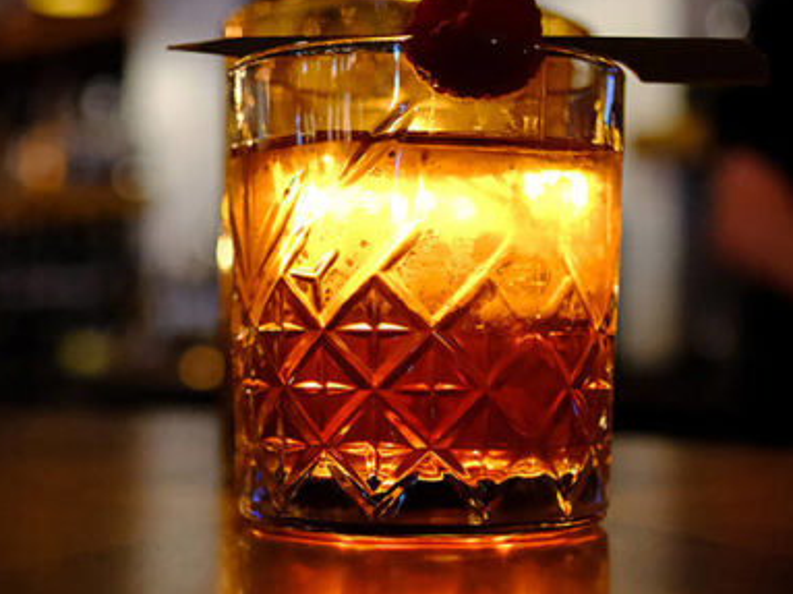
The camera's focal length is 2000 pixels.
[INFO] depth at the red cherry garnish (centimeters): 39.9
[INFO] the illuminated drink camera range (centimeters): 41.9
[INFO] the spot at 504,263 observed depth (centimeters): 42.1
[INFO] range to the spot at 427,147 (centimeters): 41.7
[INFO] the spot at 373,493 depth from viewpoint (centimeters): 41.7
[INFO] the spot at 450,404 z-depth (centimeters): 41.8
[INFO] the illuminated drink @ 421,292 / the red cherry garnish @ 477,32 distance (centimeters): 5.6
